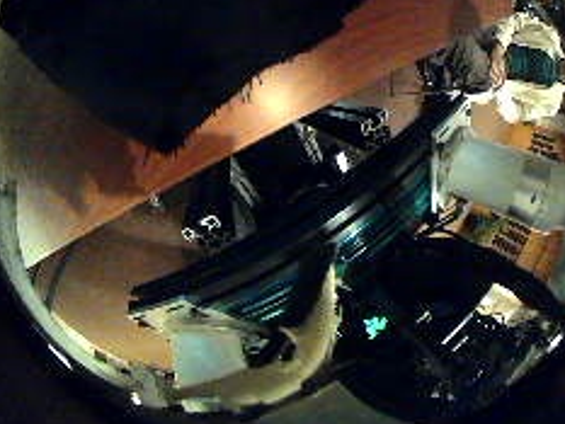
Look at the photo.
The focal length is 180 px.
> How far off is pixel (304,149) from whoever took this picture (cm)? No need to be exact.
53 cm.
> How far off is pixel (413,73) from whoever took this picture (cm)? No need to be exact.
78 cm.
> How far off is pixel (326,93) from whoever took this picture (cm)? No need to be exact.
6 cm.
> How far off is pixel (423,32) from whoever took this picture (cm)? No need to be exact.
5 cm.
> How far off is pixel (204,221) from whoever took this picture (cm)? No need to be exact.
20 cm.
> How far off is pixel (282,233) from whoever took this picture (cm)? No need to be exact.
21 cm.
